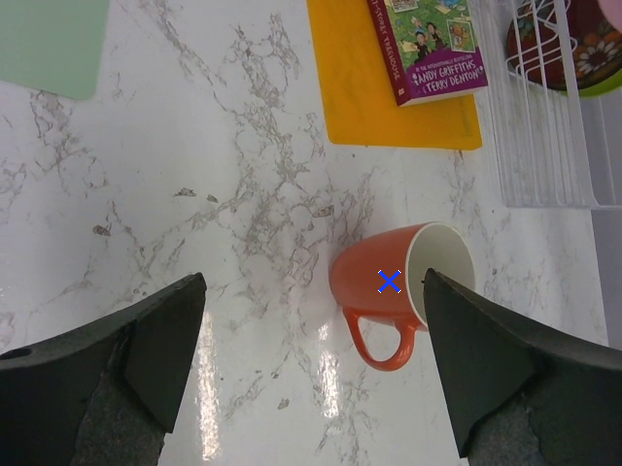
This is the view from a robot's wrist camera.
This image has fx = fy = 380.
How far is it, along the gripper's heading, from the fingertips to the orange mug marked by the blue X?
About 0.066 m.
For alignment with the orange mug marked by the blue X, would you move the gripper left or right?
Looks like right.
